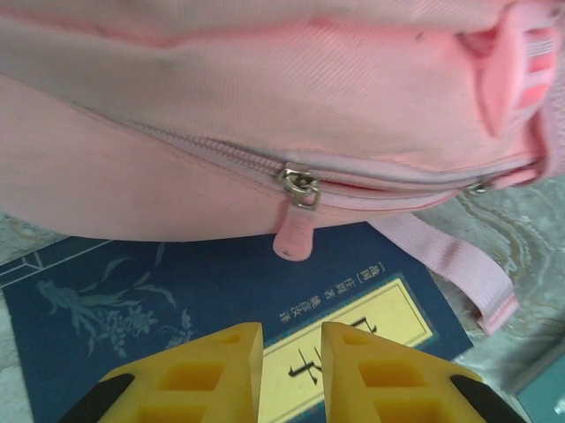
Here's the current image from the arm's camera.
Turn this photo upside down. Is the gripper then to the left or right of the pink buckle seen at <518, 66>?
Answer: Right
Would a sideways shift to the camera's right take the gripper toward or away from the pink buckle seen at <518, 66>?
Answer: Toward
